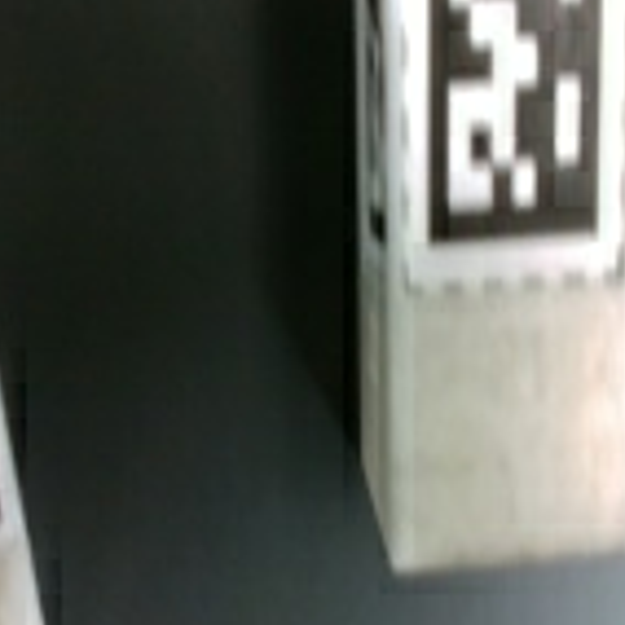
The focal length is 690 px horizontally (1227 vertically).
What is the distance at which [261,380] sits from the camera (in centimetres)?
11.0

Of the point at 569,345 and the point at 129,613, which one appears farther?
the point at 129,613

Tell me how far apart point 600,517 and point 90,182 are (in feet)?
0.250

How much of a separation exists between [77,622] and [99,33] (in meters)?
0.052

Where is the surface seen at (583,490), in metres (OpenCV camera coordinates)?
(0.032, 0.012, 0.081)

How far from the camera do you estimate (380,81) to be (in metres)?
0.083

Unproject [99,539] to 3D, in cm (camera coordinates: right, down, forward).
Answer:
(-3.4, 2.0, 11.1)

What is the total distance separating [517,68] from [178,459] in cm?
6.2

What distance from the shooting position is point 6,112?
0.105m

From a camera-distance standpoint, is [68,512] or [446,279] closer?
[446,279]

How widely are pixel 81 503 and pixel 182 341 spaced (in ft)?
0.072

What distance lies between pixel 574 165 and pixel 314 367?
0.148 feet

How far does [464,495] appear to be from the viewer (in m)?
0.081

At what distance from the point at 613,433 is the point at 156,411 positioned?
0.218ft

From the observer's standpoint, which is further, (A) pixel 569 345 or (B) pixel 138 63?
(B) pixel 138 63

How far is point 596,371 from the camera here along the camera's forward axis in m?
0.081

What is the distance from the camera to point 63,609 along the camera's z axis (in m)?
0.111

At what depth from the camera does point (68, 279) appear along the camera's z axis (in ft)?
0.352

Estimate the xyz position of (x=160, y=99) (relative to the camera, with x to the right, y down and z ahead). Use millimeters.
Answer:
(-23, -18, 106)

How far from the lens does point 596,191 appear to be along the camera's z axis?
0.079 meters

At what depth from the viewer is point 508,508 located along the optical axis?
0.266 feet
